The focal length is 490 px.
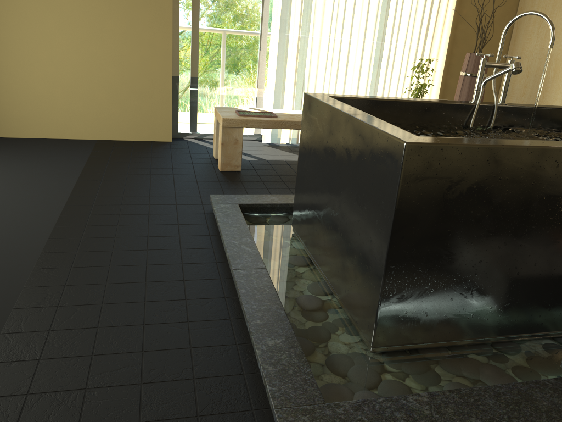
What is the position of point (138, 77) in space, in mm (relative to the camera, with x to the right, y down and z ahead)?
(-1218, -1080, 4162)

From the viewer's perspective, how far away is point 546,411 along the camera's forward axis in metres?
1.36

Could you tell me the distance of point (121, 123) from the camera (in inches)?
168

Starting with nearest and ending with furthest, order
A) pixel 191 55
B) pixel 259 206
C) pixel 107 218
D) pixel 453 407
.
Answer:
pixel 453 407 < pixel 107 218 < pixel 259 206 < pixel 191 55

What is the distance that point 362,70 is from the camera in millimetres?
4544

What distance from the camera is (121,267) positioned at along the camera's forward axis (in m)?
2.12

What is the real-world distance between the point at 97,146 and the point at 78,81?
0.58 metres

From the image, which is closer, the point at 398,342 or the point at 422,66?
the point at 398,342

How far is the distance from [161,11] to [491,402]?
12.3 ft

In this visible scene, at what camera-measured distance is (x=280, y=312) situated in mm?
1732

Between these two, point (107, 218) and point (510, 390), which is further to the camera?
point (107, 218)

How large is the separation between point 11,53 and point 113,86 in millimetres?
800

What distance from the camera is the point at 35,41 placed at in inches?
153

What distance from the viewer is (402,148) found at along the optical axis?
1423 millimetres

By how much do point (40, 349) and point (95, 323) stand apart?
201mm

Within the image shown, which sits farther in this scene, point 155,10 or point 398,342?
point 155,10

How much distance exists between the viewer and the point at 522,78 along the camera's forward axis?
468cm

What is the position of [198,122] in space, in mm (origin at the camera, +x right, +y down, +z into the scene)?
(-773, -760, 4585)

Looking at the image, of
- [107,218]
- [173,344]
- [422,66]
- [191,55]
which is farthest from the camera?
[191,55]

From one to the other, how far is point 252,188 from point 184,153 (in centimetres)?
101

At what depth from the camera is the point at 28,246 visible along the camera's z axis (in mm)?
2236

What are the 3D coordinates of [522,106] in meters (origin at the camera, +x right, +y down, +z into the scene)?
(1.28, -0.51, 2.57)

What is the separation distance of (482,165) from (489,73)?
3928 millimetres
